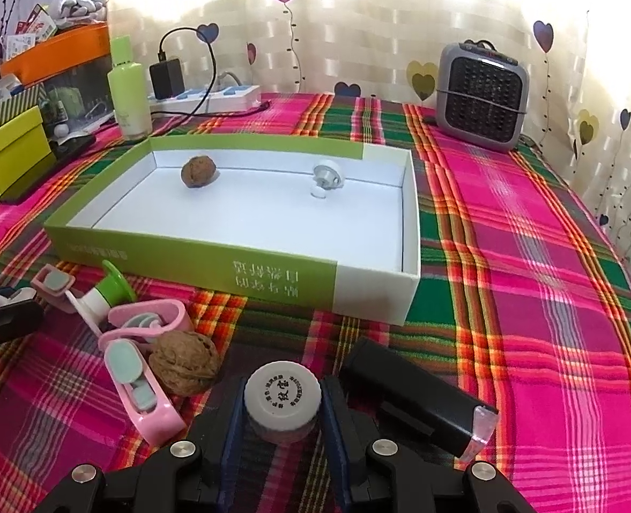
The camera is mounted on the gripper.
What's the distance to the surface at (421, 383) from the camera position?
The estimated depth of the surface at (421, 383) from the camera is 113 mm.
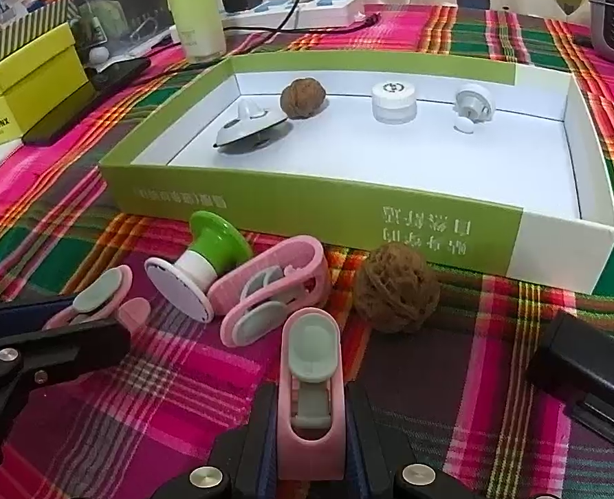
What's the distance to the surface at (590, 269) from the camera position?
The estimated depth of the surface at (590, 269) from the camera is 131 mm.
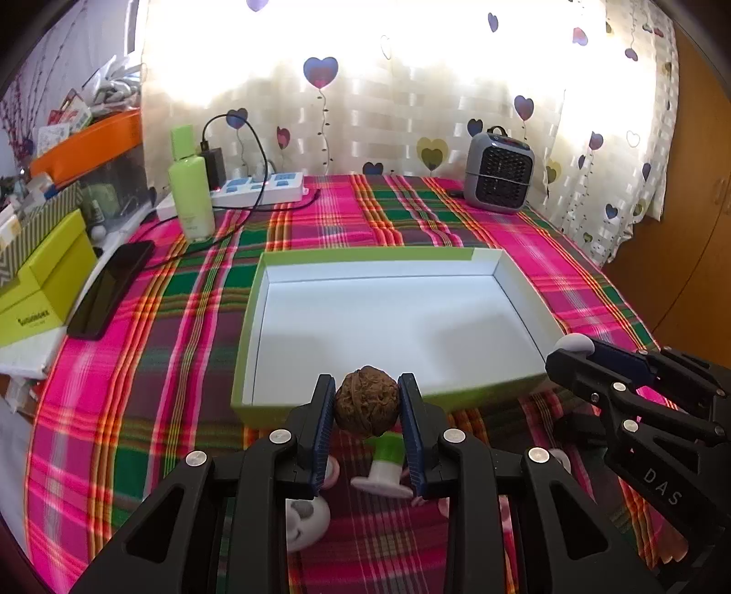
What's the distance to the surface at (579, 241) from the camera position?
The estimated depth of the surface at (579, 241) from the camera is 732 mm.
